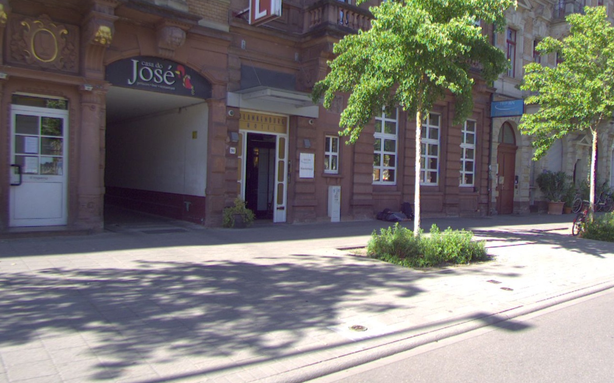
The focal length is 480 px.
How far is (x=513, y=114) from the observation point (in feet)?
65.4

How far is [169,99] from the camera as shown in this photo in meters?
12.4

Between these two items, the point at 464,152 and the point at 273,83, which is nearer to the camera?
the point at 273,83

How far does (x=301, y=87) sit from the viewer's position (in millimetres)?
13331

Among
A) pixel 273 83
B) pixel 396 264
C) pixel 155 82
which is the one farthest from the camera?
pixel 273 83

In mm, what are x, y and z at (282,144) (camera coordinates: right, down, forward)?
(-660, -1269, 13521)

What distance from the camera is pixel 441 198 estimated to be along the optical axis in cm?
1745

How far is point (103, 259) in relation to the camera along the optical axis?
7.53m

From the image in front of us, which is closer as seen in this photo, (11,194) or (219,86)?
(11,194)

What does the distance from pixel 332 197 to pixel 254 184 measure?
2.85 metres

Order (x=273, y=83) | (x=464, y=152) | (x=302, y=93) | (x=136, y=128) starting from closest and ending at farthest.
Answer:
(x=302, y=93), (x=273, y=83), (x=136, y=128), (x=464, y=152)

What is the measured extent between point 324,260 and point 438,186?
34.8 feet

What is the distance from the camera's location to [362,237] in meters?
11.1

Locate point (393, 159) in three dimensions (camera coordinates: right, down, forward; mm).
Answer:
(3007, -1059, 16545)

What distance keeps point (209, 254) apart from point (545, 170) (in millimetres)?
19525

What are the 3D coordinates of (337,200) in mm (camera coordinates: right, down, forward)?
(923, 263, 14225)

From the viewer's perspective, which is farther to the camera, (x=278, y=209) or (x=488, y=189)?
(x=488, y=189)

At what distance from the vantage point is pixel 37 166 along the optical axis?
32.8 feet

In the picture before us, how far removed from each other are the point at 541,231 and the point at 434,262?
7.03 meters

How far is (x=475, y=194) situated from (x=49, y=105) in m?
14.7

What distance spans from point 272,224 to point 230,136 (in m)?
2.46

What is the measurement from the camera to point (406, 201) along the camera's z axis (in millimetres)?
15635

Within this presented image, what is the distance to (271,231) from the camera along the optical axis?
1127cm
